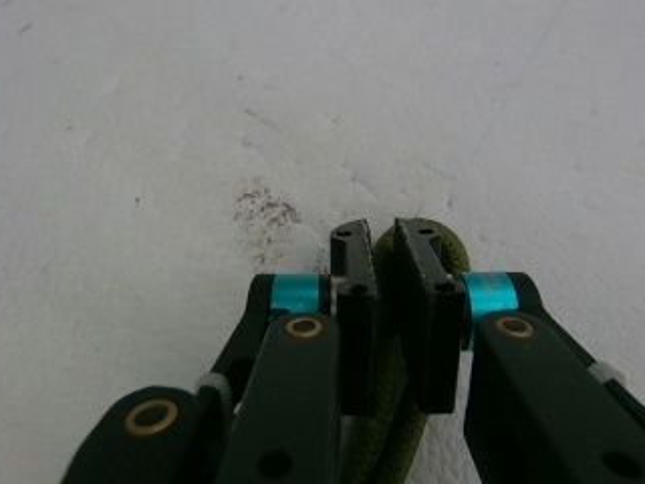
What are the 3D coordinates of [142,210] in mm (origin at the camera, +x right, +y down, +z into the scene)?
(-49, -8, 120)

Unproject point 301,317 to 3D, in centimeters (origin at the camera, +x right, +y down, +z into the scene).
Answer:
(-0.3, 1.2, 7.0)

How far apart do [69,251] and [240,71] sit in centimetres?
7.2

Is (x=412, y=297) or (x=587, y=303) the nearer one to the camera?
(x=412, y=297)

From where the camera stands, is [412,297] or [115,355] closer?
[412,297]

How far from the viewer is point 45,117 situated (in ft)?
0.43

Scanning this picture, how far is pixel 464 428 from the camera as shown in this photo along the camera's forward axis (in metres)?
0.07

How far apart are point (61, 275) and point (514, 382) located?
0.359 ft

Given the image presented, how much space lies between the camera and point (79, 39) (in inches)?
5.64

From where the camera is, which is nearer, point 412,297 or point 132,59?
point 412,297

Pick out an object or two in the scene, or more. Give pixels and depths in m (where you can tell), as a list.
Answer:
- white worktop [111, 152]: 0.127 m
- olive-green cord [448, 247]

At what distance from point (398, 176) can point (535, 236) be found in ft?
0.13

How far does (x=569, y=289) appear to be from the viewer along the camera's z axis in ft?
0.36

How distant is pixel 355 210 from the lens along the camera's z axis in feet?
0.39

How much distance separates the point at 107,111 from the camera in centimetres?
13.2

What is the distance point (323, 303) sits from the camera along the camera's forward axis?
0.257 ft

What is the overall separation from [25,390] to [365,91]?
0.12 metres

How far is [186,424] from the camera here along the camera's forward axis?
0.05 m
